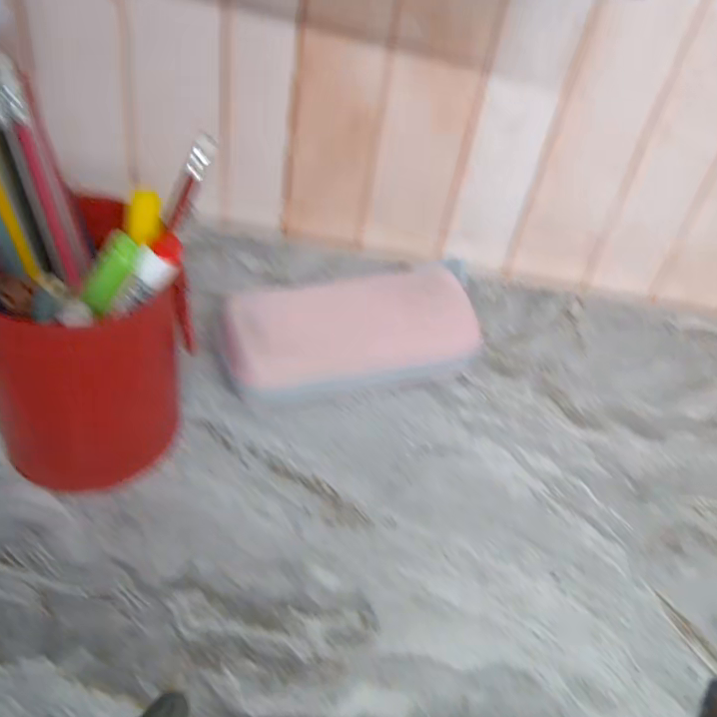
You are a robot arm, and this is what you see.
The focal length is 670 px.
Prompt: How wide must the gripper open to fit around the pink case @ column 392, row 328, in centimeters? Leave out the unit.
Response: 6.8

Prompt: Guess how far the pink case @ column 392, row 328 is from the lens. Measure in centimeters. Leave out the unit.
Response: 42.6

